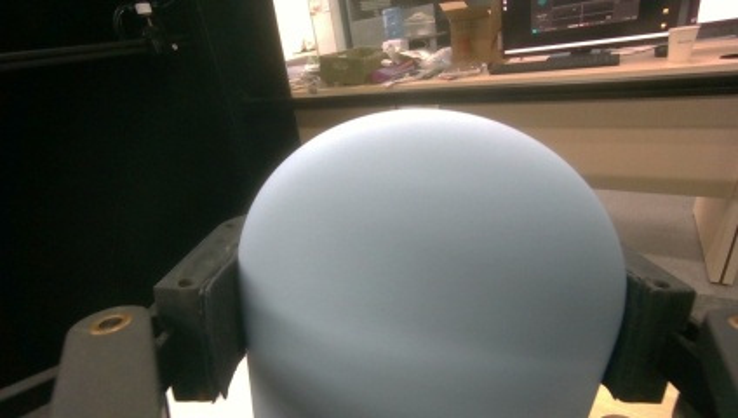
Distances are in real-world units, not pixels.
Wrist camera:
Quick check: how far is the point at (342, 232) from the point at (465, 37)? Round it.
Approximately 175 centimetres
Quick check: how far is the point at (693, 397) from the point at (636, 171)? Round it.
Approximately 163 centimetres
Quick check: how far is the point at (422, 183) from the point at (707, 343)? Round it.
Approximately 5 centimetres
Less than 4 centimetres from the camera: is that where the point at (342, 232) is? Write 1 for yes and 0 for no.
0
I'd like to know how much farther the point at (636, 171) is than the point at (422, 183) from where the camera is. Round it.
Approximately 132 centimetres
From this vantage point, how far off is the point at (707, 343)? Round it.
Approximately 6 centimetres
